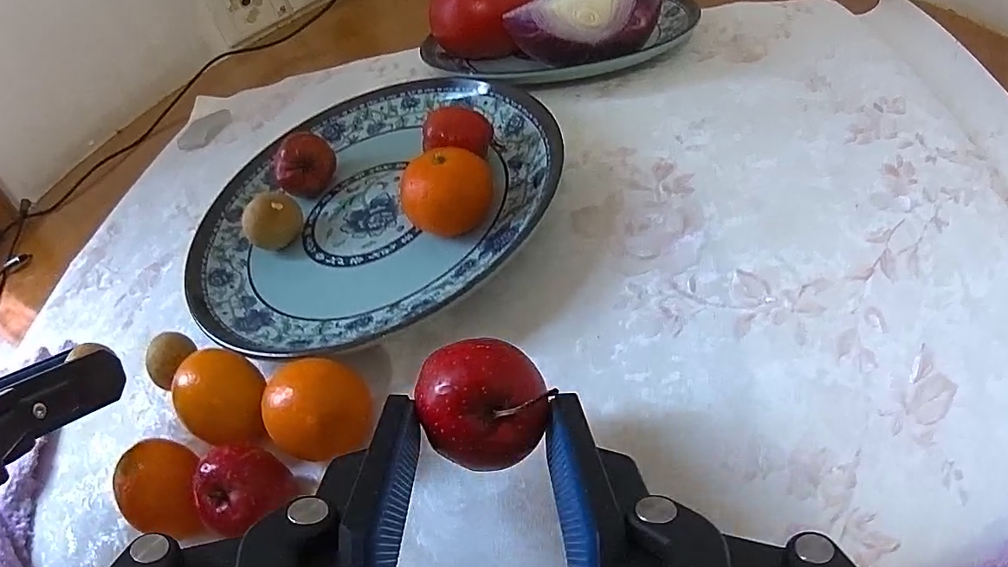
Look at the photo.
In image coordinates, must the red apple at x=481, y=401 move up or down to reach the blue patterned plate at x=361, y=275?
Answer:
up
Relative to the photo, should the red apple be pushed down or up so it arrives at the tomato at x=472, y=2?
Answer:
up
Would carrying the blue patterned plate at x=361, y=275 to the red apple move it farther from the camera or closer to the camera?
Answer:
closer
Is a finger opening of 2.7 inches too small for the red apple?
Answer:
no
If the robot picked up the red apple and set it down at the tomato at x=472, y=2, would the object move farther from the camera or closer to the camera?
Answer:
farther
